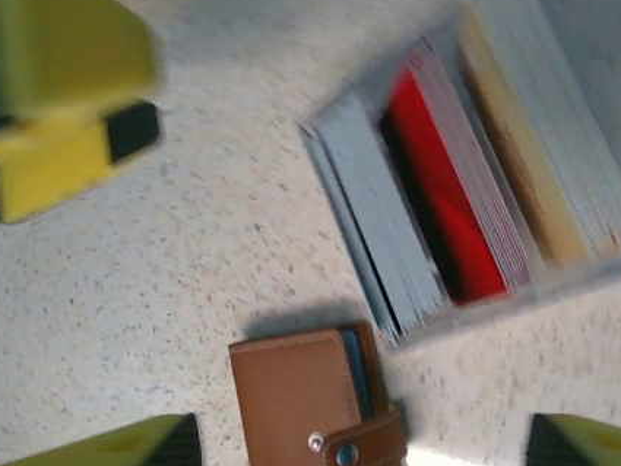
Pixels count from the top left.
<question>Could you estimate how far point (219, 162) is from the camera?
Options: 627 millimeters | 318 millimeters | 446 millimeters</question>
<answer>318 millimeters</answer>
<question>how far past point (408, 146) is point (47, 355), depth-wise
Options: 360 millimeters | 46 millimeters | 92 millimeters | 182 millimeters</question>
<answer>182 millimeters</answer>
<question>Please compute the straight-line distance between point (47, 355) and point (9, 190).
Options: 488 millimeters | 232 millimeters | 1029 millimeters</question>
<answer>232 millimeters</answer>
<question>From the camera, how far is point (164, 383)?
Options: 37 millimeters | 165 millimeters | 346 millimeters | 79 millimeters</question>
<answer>346 millimeters</answer>
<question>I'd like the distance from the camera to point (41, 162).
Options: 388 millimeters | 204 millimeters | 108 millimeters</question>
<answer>204 millimeters</answer>
